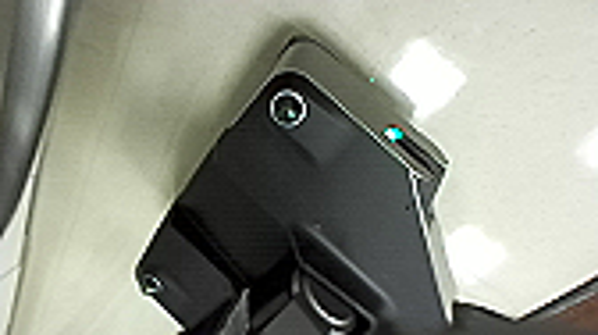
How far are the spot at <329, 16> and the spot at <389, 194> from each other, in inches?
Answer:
16.2 inches
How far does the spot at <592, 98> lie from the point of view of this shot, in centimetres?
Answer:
63.8 centimetres
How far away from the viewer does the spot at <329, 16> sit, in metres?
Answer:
0.670 metres
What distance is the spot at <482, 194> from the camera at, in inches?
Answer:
29.8 inches
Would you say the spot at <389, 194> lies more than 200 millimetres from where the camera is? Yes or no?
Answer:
yes
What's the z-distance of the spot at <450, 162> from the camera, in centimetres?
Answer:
74.2 centimetres
